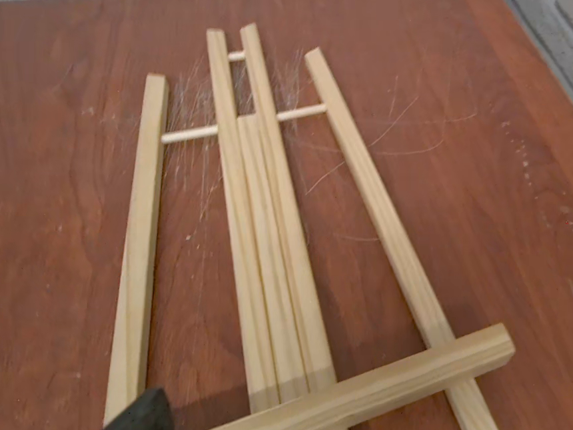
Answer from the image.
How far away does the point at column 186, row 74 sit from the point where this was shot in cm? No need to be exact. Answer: 40
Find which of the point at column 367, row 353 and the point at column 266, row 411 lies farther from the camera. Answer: point at column 367, row 353
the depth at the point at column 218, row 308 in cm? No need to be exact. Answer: 29
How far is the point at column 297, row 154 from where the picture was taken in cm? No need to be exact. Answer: 34
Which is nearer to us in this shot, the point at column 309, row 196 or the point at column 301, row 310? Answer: point at column 301, row 310
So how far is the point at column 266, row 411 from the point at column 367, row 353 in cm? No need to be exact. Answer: 7
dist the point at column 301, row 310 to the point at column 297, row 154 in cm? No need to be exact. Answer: 12
